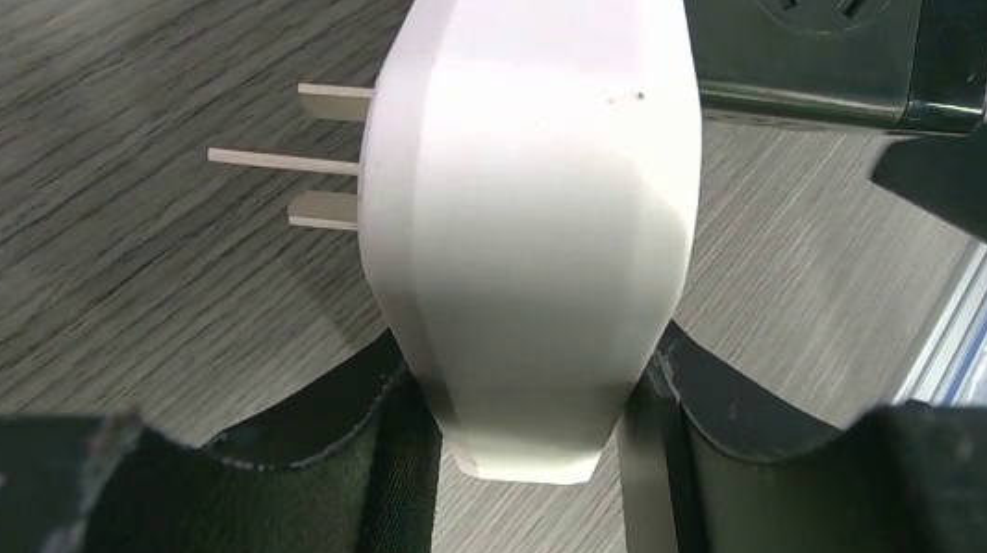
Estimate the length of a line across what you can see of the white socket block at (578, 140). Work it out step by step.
Actual size ≈ 3.7 cm
Edges: (365, 127), (701, 149)
Apparent size = √((701 − 365)² + (149 − 127)²) = 337 px
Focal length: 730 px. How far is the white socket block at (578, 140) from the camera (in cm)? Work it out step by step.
Distance = focal length × actual size / apparent size = 730 × 3.7 / 337 = 8.0 cm
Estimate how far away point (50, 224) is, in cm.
11.7
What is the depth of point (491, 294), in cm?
8.2
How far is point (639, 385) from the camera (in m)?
0.100
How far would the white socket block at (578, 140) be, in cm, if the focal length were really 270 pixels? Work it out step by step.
Distance = focal length × actual size / apparent size = 270 × 3.7 / 337 = 3.0 cm
